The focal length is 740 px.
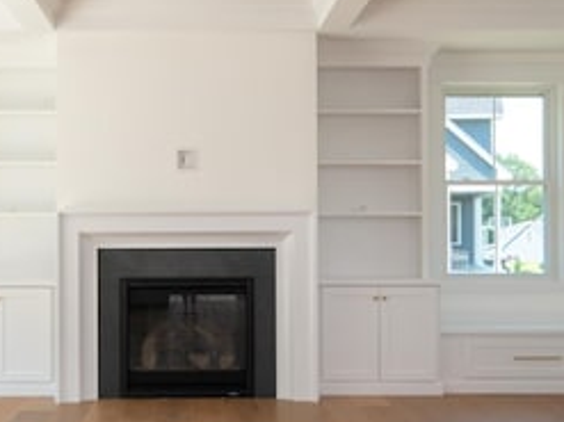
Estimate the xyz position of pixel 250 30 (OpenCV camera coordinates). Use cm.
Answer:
(-22, -117, 484)

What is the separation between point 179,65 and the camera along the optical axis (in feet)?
15.9

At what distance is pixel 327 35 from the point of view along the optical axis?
5.10m

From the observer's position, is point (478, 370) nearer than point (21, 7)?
No

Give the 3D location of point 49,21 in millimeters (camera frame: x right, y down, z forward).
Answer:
(-1441, -1166, 4447)

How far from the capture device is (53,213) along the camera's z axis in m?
5.12

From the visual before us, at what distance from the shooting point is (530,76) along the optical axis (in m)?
5.73

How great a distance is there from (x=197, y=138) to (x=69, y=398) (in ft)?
6.21

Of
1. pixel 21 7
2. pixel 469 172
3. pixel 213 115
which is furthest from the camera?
pixel 469 172

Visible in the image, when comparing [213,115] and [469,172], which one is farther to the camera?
[469,172]

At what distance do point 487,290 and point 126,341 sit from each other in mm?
2701

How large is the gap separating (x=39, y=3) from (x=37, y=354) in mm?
2281

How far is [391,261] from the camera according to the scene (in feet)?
18.1

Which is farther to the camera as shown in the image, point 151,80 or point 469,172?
point 469,172

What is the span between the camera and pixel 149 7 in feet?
15.1

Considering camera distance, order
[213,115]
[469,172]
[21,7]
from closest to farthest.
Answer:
[21,7] < [213,115] < [469,172]

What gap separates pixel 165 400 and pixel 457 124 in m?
3.01

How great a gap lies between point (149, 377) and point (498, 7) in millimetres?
3285

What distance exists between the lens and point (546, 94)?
19.3 feet

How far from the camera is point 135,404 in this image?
4636mm

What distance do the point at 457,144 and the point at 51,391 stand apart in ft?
11.4

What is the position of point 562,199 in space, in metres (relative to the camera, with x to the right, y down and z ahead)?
(2.06, -0.08, 5.78)

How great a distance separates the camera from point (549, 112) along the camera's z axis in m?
5.88
